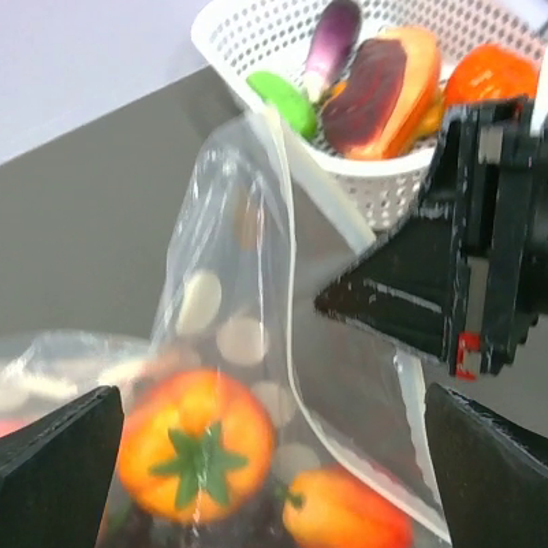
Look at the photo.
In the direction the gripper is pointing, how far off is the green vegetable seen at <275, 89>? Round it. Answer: around 41 centimeters
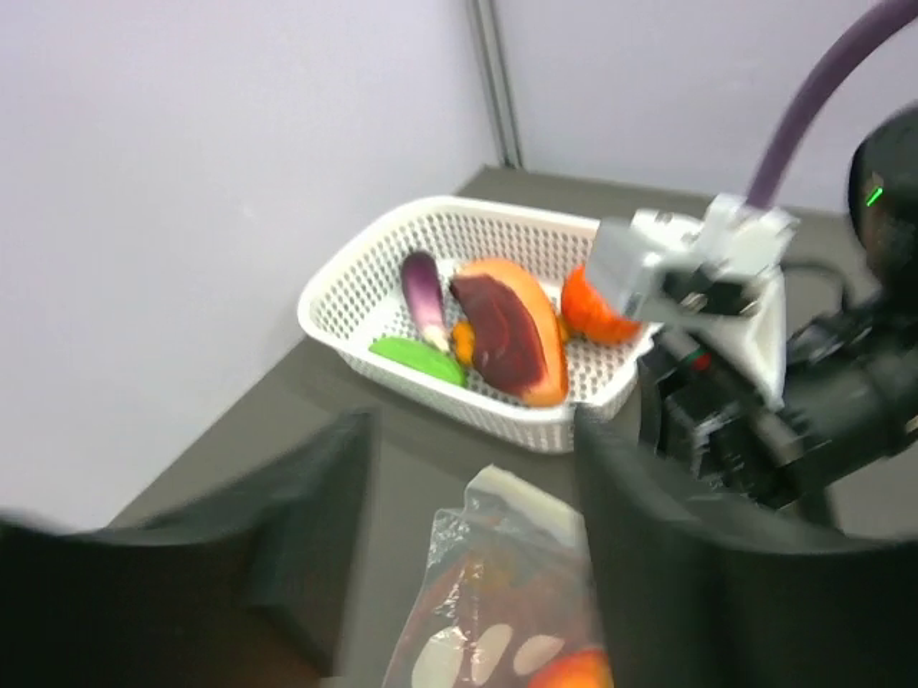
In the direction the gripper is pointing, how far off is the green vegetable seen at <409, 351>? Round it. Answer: around 26 centimeters
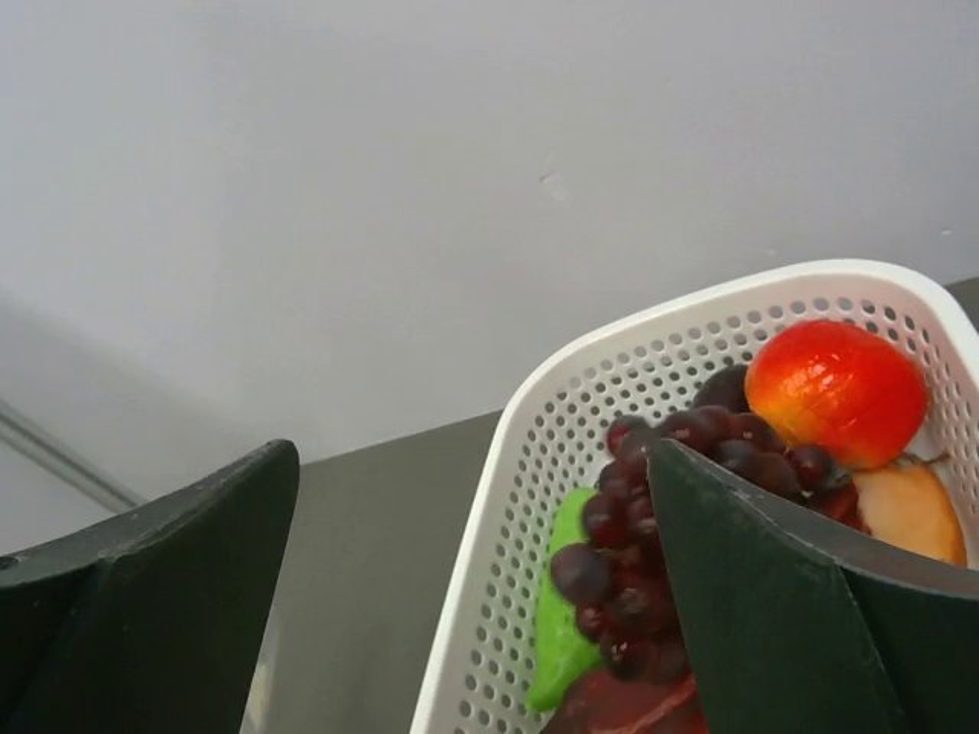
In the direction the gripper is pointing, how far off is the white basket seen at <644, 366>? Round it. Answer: around 17 centimeters
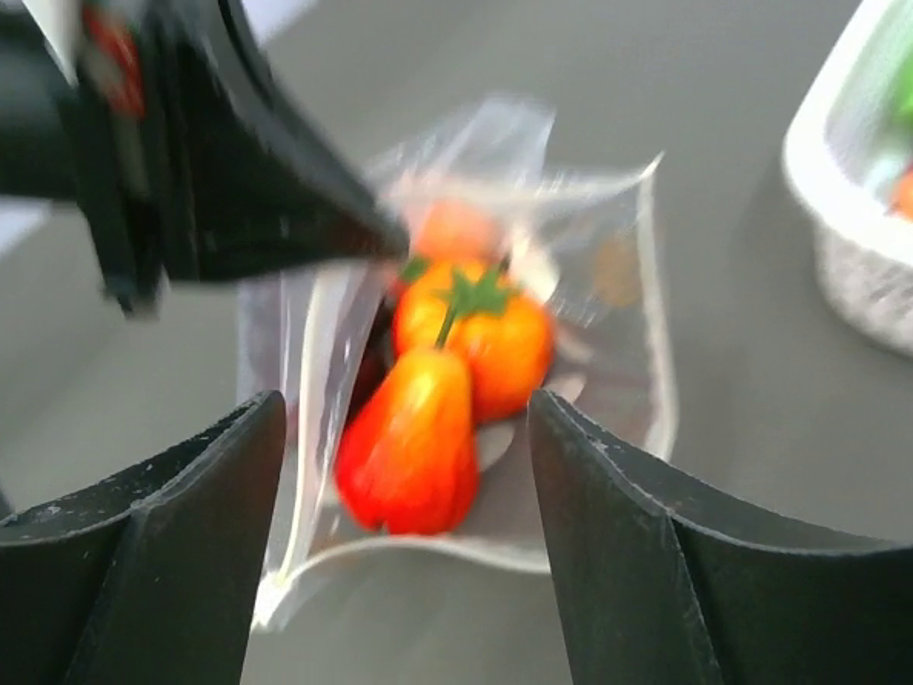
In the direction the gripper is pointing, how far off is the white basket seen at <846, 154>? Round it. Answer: around 18 centimeters
